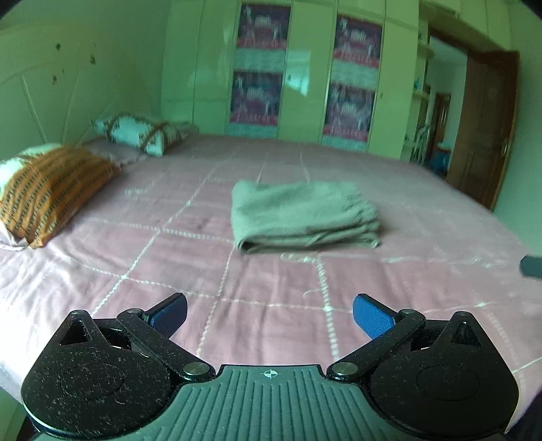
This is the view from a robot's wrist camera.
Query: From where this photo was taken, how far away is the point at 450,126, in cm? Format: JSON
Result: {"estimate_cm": 425.9}
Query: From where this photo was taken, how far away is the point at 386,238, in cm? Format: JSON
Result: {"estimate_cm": 52.7}
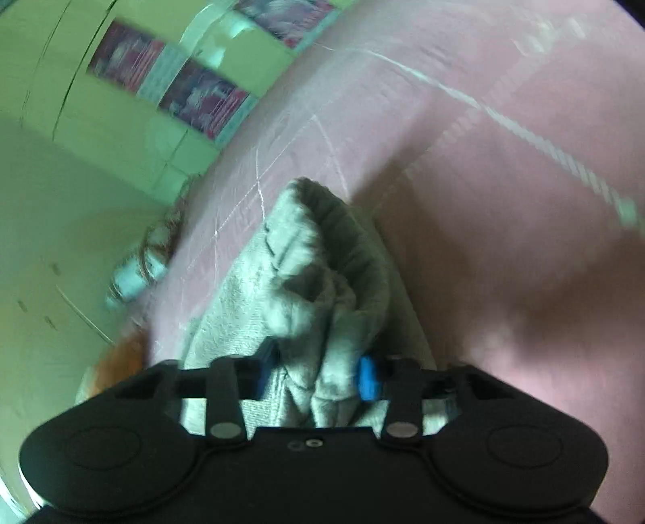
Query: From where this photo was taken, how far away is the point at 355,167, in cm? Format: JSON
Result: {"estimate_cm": 29.8}
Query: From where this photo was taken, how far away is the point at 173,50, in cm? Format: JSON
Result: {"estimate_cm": 124.7}
